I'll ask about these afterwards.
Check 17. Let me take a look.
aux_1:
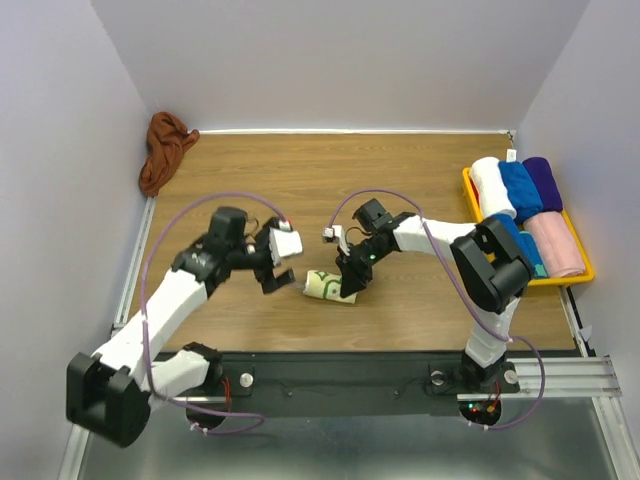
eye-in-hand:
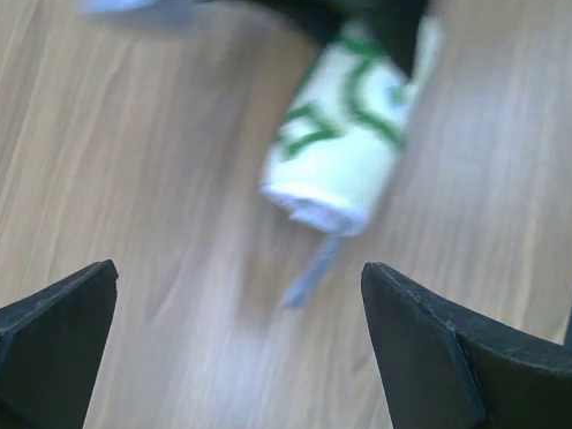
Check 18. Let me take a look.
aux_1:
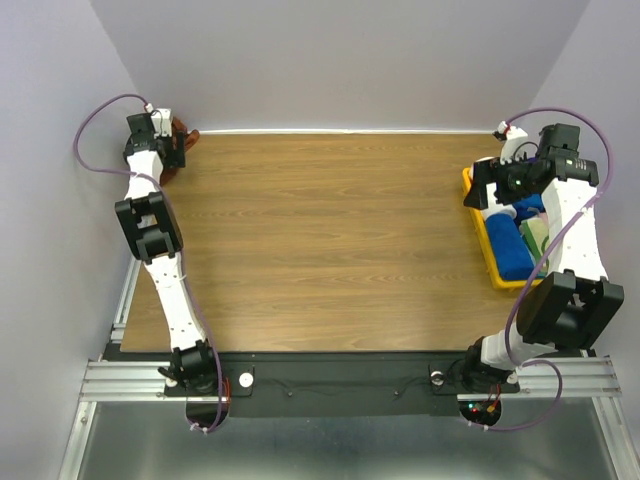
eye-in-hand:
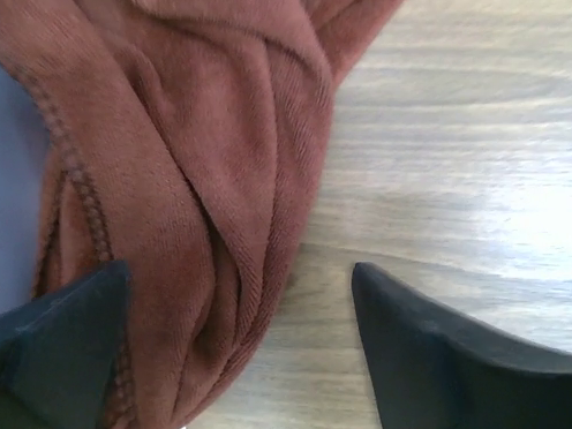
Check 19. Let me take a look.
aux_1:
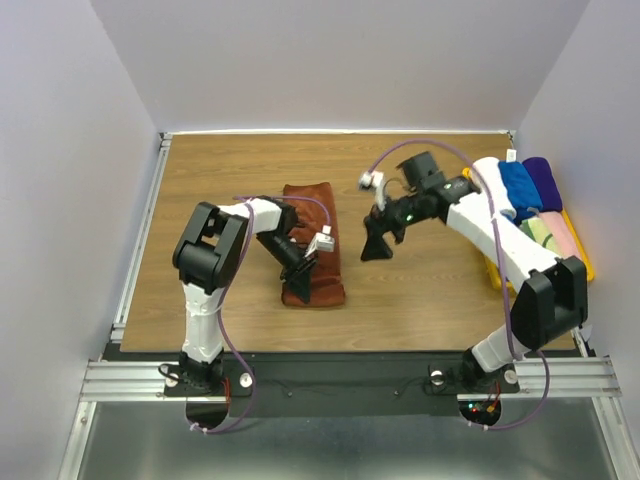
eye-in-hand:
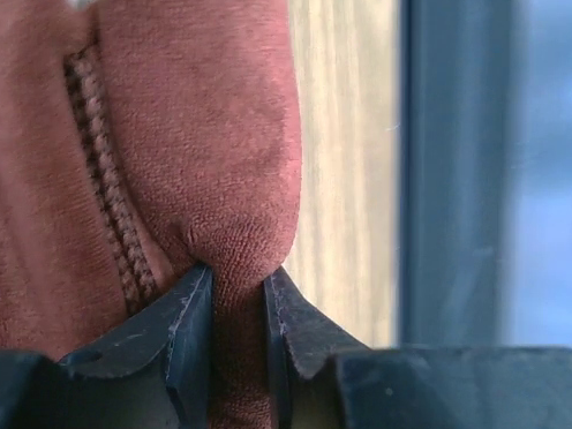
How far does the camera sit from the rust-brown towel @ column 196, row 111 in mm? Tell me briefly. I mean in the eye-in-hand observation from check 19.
About 118 millimetres.

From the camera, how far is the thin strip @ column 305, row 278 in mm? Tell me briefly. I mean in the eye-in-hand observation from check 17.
Around 283 millimetres.

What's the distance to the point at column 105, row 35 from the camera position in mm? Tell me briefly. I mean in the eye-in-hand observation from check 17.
315 millimetres, roughly.

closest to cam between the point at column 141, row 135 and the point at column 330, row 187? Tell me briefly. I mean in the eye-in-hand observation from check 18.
The closer one is the point at column 141, row 135.

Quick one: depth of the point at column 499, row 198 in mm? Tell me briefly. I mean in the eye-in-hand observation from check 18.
It's roughly 175 millimetres from the lens.

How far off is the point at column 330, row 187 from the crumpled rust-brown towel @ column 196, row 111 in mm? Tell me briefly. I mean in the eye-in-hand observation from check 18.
I get 61 millimetres.

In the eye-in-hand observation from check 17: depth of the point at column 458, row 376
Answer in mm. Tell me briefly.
It's about 83 millimetres away.

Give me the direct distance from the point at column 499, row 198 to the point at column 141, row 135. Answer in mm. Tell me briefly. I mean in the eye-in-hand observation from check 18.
Just about 132 millimetres.

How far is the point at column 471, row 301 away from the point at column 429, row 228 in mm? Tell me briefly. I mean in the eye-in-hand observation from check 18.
Somewhere around 32 millimetres.

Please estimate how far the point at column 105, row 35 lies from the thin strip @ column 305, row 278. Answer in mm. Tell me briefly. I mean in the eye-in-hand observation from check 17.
222 millimetres

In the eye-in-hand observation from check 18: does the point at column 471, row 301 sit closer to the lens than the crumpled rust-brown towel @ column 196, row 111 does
no

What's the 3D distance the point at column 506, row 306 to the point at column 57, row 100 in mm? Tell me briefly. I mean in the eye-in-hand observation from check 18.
173 millimetres or so.

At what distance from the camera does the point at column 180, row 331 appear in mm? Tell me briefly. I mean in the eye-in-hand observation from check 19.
92 millimetres from the camera.

